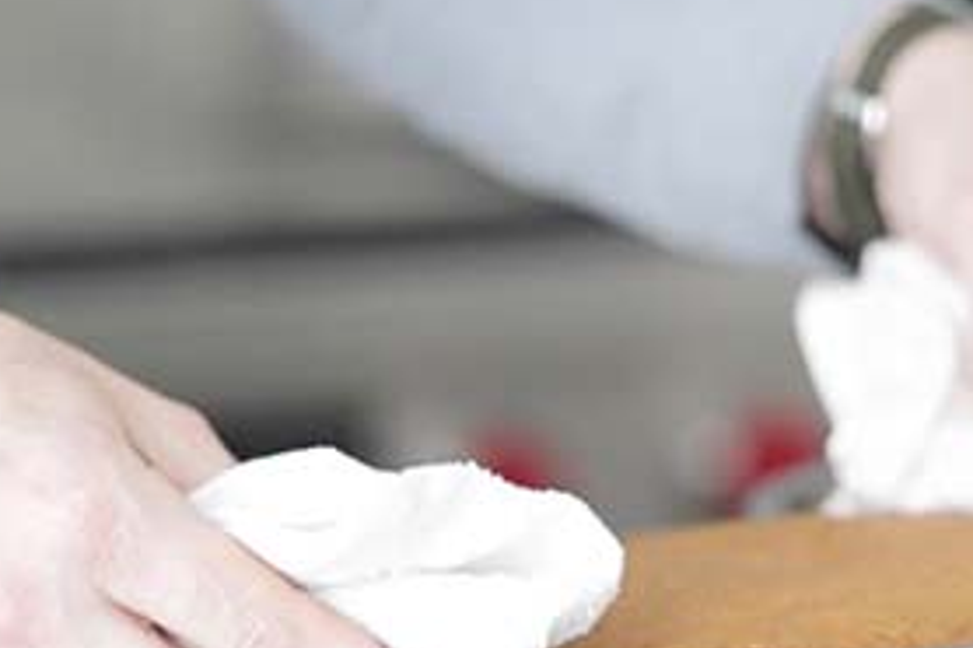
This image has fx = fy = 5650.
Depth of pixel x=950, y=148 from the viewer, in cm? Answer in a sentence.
Pixel x=950, y=148 lies at roughly 180 centimetres from the camera.
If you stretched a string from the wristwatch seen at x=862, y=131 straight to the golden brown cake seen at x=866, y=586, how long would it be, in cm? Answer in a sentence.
From the wristwatch seen at x=862, y=131 to the golden brown cake seen at x=866, y=586 it is 39 centimetres.
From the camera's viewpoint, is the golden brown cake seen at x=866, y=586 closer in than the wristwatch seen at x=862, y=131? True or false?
true
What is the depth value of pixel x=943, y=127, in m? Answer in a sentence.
In this image, the depth of pixel x=943, y=127 is roughly 1.80 metres.
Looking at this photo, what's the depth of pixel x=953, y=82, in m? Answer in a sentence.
The distance between the lens and pixel x=953, y=82 is 1.82 metres.
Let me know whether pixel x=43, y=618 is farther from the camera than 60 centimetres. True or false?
true
